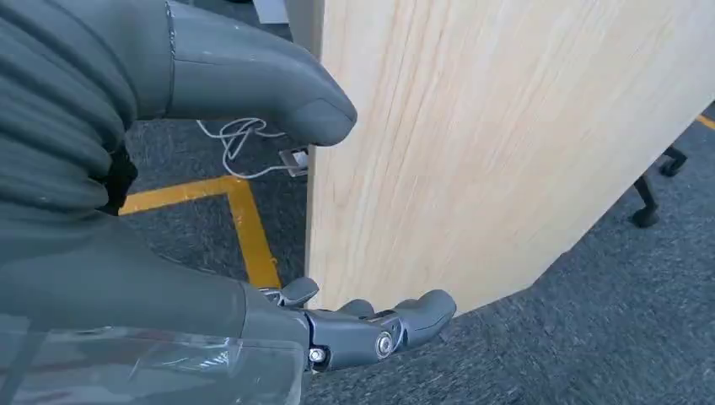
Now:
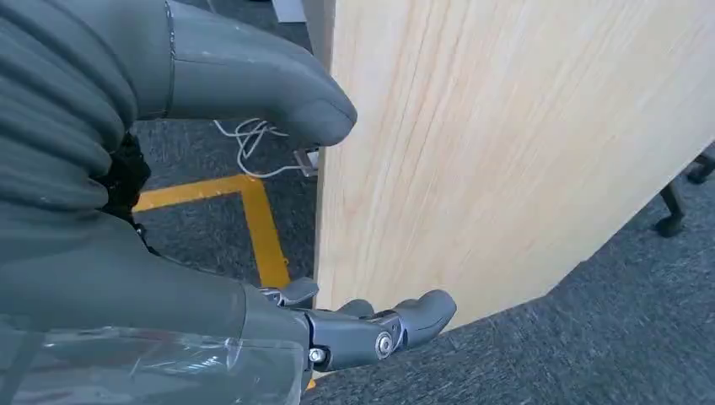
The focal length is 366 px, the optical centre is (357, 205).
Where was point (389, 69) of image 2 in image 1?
[376, 64]
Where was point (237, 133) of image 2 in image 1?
[221, 135]
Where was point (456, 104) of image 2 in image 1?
[440, 98]
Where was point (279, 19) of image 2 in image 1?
[261, 21]
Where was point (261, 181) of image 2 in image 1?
[247, 182]
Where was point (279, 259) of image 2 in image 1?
[267, 259]
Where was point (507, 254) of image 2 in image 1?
[492, 246]
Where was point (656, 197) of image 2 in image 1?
[631, 189]
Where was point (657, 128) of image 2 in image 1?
[629, 121]
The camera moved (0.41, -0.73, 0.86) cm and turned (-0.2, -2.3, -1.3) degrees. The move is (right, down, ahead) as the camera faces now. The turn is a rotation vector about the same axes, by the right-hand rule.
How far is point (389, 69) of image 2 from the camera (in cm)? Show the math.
Match in image 1: (376, 64)
Lens distortion: small
Corrected for the turn = (376, 64) rotated by (0.2, 2.3, 1.3) degrees = (394, 63)
Disparity in y = 63 − 69 = -6 px, too small to triangulate
Estimated depth ≈ 23.8 cm
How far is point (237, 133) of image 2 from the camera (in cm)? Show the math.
Match in image 1: (221, 135)
Lens distortion: small
Corrected for the turn = (221, 135) rotated by (0.2, 2.3, 1.3) degrees = (239, 132)
Disparity in x = 239 − 237 = 2 px, too small to triangulate
Estimated depth ≈ 113.5 cm
